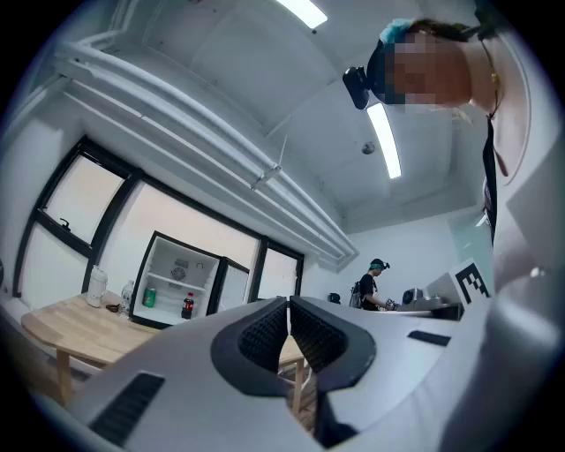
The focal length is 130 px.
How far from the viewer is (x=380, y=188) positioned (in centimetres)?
249.1

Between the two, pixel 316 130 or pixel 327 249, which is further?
pixel 327 249

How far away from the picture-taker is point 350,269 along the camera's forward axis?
2.570 metres

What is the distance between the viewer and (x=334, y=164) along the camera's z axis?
2.261 metres

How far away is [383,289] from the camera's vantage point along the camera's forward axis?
1970 mm

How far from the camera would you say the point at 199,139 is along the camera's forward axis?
82.6 cm

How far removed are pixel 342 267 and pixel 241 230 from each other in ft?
7.411

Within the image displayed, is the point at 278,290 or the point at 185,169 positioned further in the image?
the point at 278,290

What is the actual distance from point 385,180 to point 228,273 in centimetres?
314.7

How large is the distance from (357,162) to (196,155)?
2.494 m

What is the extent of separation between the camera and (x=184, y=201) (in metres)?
1.200

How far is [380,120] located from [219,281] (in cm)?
214.7

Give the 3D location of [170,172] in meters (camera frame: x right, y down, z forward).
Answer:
(-0.995, -0.485, 0.898)

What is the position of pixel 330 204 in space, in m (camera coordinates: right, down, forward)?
(1.046, -0.544, 2.923)

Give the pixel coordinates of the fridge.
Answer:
[177,285]

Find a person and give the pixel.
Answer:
(372,287)

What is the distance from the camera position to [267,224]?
1.598 m

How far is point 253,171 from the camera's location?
3.725 ft

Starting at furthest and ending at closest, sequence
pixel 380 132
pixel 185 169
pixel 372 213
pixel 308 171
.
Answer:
pixel 372 213, pixel 308 171, pixel 380 132, pixel 185 169
